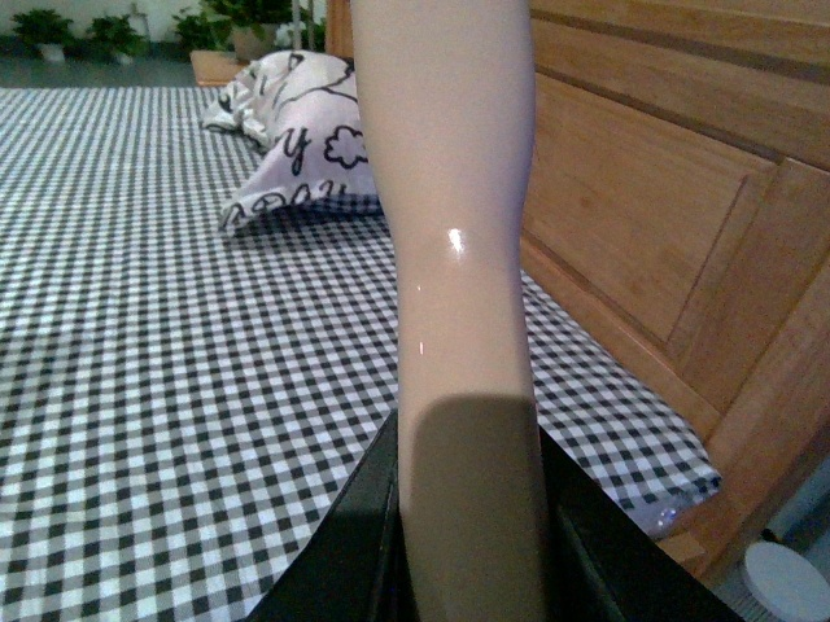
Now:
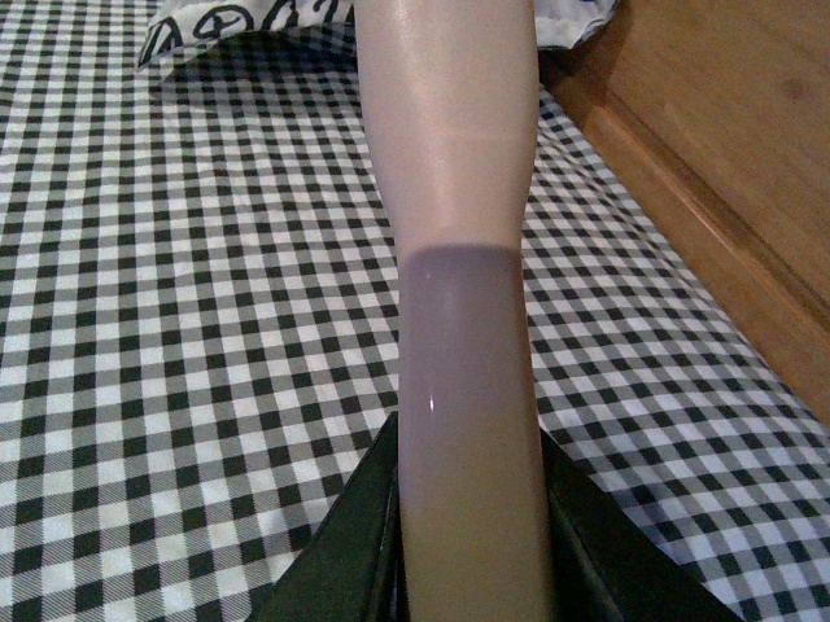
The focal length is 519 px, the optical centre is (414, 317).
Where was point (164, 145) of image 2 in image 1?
[237, 272]
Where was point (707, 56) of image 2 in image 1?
[547, 190]
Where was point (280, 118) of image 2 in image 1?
[303, 252]
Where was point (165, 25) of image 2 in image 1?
[235, 207]
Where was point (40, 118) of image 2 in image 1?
[165, 265]
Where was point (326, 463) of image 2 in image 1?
[349, 410]
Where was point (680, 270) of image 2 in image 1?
[559, 312]
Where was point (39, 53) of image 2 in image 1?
[156, 231]
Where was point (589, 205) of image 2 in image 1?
hidden
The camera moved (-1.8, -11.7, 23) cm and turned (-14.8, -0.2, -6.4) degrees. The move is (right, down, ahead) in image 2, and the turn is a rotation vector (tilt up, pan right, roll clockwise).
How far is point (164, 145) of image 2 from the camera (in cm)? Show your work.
Match in image 1: (237, 272)
Lens distortion: small
Corrected for the turn = (237, 272) rotated by (14.8, 0.2, 6.4) degrees = (242, 110)
Shift in x = 242 − 164 = 78 px
Pixels from centre = 242 − 414 = -172 px
Depth = (focal length × move right − pixels from centre × move ahead) ÷ shift = (519 × (-1.8) − (-172) × 23) ÷ 78 = (-934.2 − (-3956)) ÷ 78 = 3021.8 ÷ 78 = 38.7 cm
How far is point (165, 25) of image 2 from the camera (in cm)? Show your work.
Match in image 1: (235, 207)
Lens distortion: small
Corrected for the turn = (235, 207) rotated by (14.8, 0.2, 6.4) degrees = (242, 34)
Shift in x = 242 − 165 = 77 px
Pixels from centre = 242 − 414 = -172 px
Depth = (focal length × move right − pixels from centre × move ahead) ÷ shift = (519 × (-1.8) − (-172) × 23) ÷ 77 = (-934.2 − (-3956)) ÷ 77 = 3021.8 ÷ 77 = 39.2 cm
